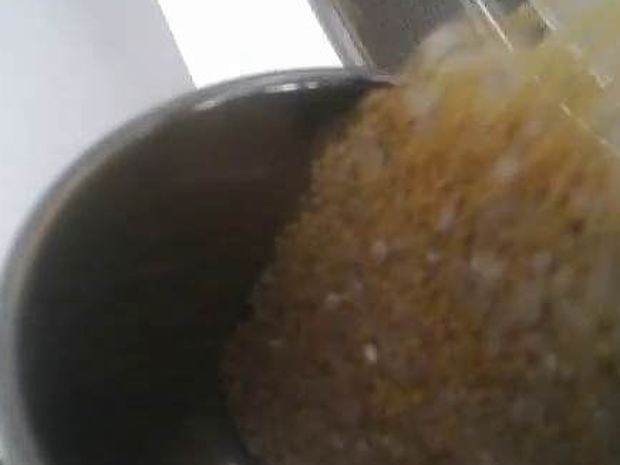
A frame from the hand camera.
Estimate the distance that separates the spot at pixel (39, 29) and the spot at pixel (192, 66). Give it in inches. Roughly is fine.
16 in

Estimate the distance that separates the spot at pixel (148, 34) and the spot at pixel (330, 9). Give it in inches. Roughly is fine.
22 in

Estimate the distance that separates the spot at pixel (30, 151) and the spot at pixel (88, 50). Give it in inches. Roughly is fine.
5 in

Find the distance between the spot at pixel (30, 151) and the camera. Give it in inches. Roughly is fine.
29 in

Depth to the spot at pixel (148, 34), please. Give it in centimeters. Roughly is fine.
77 cm

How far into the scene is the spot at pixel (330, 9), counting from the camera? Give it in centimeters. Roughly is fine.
25 cm

